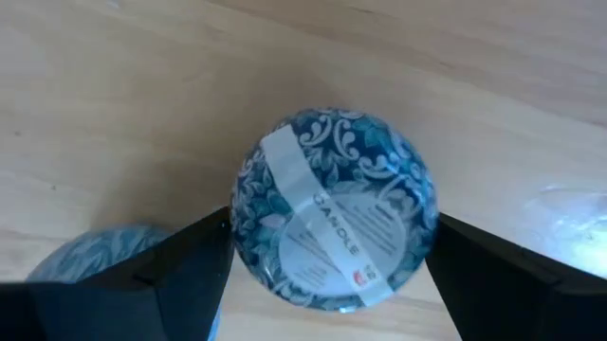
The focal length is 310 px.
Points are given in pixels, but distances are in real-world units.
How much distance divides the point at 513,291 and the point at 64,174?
0.134 meters

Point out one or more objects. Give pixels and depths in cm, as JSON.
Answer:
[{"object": "round blue candle", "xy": [331, 205], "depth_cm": 7.6}]

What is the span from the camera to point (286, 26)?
8.9 cm

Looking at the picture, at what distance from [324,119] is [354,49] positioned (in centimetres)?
2.8

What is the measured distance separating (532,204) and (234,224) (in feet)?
0.379

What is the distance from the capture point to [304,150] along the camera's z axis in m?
0.077

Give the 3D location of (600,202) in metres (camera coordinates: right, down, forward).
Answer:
(0.120, 0.013, 0.123)

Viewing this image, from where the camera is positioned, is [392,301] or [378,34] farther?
[392,301]

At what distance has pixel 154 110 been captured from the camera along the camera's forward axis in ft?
0.316

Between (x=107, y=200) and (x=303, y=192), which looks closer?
(x=303, y=192)

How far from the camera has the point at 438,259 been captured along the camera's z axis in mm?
93

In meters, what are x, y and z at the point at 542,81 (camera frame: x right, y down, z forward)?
(0.079, -0.029, 0.100)

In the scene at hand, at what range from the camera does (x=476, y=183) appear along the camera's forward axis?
0.378 feet

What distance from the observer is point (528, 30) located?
9.3cm

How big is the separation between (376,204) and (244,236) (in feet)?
0.117

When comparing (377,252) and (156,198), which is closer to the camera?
(377,252)

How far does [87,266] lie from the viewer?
0.086 m

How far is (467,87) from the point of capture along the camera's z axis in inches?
3.92
